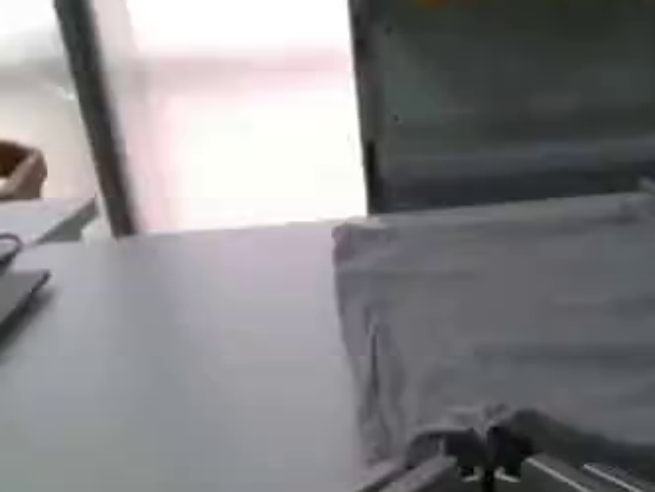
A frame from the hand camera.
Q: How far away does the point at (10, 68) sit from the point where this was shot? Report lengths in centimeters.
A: 184.4
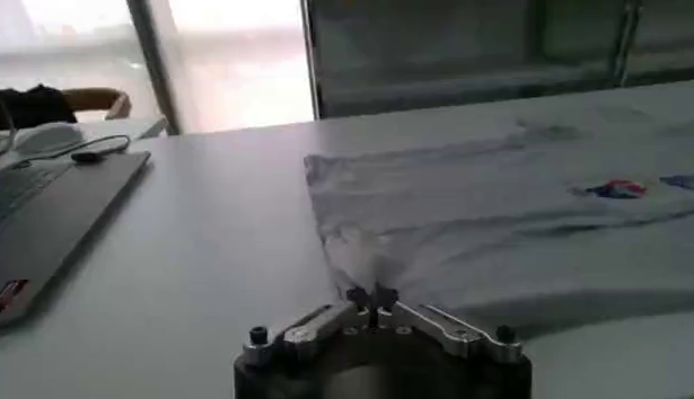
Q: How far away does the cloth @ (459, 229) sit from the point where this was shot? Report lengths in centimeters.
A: 32.4
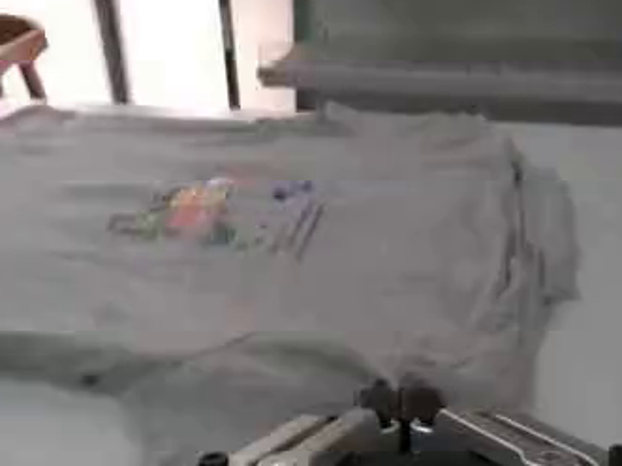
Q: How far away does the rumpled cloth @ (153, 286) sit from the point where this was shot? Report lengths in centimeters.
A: 38.5
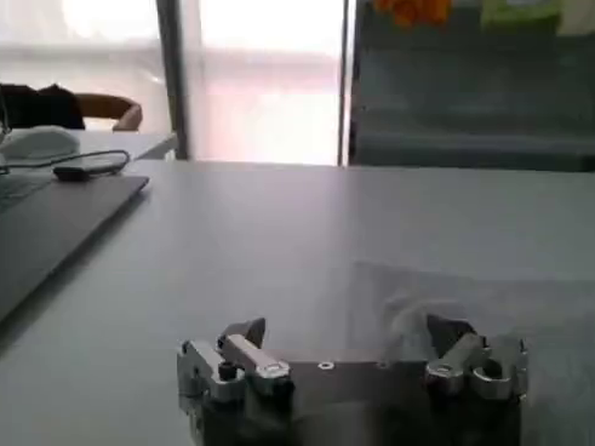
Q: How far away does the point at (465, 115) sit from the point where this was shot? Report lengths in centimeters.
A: 135.3
